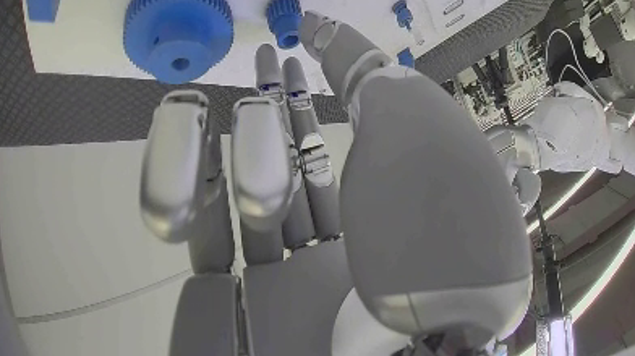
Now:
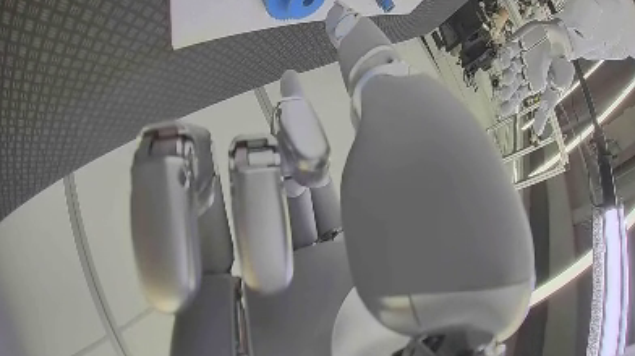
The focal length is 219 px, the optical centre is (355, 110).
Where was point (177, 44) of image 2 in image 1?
[40, 65]
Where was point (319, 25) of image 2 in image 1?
[231, 89]
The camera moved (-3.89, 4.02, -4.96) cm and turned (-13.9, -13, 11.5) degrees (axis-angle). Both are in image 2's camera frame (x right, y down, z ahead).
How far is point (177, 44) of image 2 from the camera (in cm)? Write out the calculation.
In image 1: (40, 65)
Lens distortion: too large to triangulate
Depth ≈ 13.1 cm
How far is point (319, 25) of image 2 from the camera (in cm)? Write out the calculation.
In image 1: (231, 89)
Lens distortion: too large to triangulate
Depth ≈ 26.8 cm
